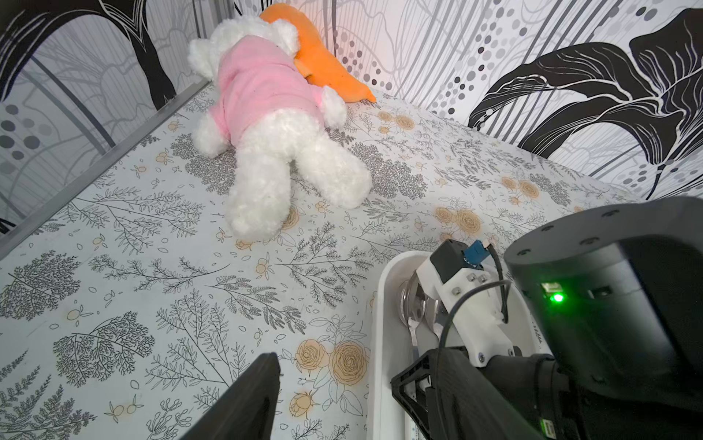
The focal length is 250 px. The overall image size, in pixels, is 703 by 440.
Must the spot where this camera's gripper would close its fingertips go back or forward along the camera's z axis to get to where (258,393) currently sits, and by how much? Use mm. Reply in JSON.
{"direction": "back", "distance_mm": 18}

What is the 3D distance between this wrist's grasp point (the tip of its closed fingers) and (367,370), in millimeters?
185

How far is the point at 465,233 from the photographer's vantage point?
1.219ft

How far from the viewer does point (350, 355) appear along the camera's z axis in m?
0.258

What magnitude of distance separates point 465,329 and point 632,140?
1.883 ft

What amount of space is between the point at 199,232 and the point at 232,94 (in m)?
0.158

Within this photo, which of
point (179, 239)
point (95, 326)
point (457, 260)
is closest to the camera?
point (457, 260)

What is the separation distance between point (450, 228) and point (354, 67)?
0.359 metres

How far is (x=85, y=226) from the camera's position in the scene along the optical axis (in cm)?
26.7

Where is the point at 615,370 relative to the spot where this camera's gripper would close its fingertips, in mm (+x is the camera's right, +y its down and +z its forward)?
(102, 4, 2)

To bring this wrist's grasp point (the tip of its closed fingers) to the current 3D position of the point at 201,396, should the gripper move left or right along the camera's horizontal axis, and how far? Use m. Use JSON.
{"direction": "left", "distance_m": 0.137}

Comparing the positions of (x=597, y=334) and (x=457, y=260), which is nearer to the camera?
(x=597, y=334)

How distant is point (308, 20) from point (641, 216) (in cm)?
49.5

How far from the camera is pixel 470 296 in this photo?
0.185 meters

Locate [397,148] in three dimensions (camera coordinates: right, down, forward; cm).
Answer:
(7.2, -12.0, 43.4)

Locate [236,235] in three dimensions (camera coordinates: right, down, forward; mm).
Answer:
(-133, 15, 275)

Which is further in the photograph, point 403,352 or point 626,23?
point 626,23

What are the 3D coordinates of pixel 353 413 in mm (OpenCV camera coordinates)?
(-3, 170, 234)

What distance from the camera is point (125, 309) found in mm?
238

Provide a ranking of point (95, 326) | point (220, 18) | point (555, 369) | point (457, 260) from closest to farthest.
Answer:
point (555, 369)
point (457, 260)
point (95, 326)
point (220, 18)

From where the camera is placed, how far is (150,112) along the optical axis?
414 mm

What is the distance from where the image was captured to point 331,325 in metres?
0.269

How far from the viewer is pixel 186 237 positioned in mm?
283

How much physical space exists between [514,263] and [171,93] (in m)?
0.567

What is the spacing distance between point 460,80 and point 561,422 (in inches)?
19.62

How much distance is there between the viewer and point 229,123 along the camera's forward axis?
306mm

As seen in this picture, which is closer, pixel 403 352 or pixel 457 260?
pixel 457 260
